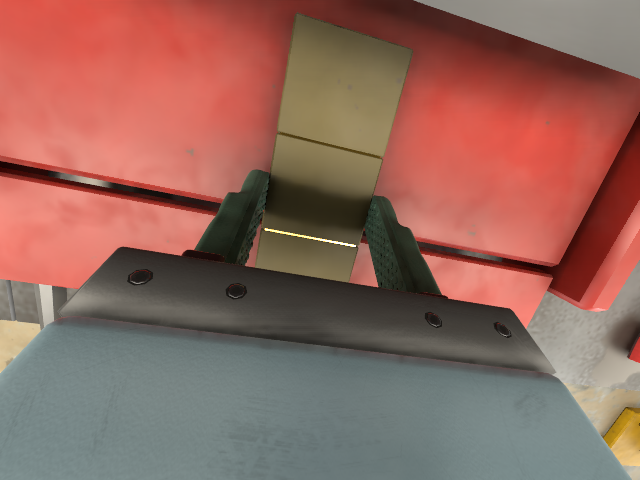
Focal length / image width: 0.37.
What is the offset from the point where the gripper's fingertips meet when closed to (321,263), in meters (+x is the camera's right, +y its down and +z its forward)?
(0.001, 0.039, 0.008)

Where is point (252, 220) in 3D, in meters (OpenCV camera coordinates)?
(-0.028, -0.008, 0.106)

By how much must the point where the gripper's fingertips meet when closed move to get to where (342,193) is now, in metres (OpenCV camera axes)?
(0.013, -0.002, -0.005)

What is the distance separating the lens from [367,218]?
152 millimetres

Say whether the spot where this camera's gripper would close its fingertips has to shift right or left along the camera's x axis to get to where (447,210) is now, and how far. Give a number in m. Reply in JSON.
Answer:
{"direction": "right", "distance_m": 0.089}

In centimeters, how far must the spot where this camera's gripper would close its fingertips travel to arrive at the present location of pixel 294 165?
2.4

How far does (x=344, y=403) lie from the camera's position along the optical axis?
0.045m

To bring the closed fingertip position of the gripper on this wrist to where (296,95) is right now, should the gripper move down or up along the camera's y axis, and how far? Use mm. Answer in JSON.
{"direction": "up", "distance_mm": 49}

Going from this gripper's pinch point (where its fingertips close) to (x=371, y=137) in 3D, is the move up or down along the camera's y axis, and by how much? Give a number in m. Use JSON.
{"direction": "up", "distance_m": 0.031}

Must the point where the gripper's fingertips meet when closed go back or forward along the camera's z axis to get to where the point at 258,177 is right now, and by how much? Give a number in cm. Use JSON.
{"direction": "back", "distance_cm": 2.0}

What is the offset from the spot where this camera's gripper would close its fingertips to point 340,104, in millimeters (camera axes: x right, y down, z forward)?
(11, -46, -19)

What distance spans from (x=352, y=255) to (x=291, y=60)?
4.29 inches

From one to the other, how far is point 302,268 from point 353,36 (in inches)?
4.91

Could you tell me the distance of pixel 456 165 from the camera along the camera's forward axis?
0.167m

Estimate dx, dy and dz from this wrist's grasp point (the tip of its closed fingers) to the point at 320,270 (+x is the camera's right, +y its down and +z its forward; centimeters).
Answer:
(0.1, 4.4, 0.9)

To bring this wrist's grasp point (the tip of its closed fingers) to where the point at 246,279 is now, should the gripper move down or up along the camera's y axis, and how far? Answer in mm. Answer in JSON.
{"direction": "down", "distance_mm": 34}

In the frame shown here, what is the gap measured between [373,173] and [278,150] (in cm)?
5.4

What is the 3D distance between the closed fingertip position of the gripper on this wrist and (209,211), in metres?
0.072

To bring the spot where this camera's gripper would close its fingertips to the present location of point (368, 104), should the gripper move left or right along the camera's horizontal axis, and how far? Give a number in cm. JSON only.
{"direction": "right", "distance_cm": 2.6}

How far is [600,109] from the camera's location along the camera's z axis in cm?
16.4
